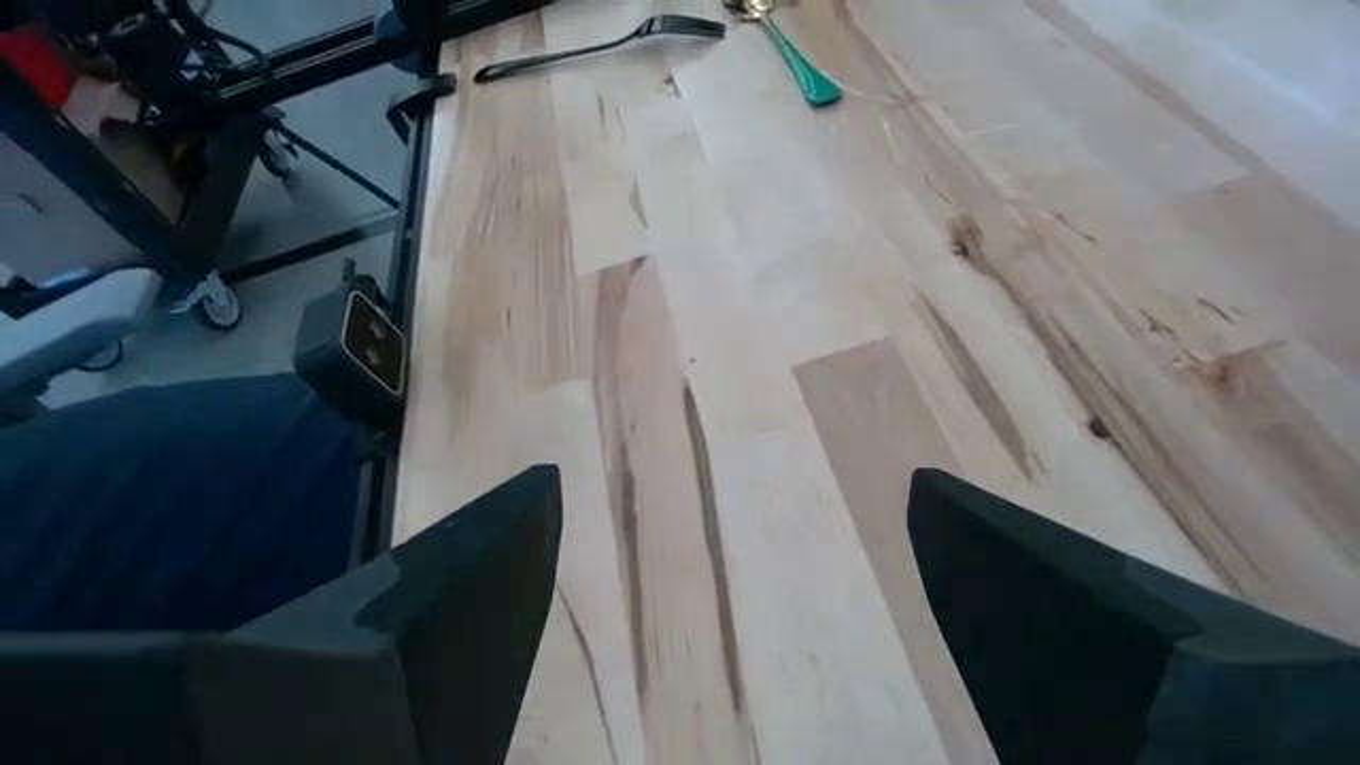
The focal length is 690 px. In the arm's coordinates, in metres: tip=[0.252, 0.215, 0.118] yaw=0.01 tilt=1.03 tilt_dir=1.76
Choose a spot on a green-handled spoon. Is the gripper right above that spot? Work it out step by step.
Green-handled spoon: pixel (819, 88)
Spot straight below the gripper: (838, 694)
Error right in the picture ≈ 0.034 m (measured parallel to the ground, though from here the point appears left of the landing spot)
Error up in the picture ≈ 0.347 m
Picture right, in the arm's axes = (cos(yaw), sin(yaw)) = (cos(0.01), sin(0.01)) = (1.000, 0.010)
Picture up, in the arm's axes = (-sin(yaw), cos(yaw)) = (-0.010, 1.000)
Move = error right × picture right + error up × picture up = 0.034 × (1.000, 0.010) + 0.347 × (-0.010, 1.000) = (0.031, 0.347) m
New position = tip + move = (0.252, 0.215) + (0.031, 0.347) = (0.283, 0.562) m
Distance to move = √(0.031² + 0.347²) = 0.348 m
Lined up (within 0.02 m)? 0.348 ≥ 0.02, so no
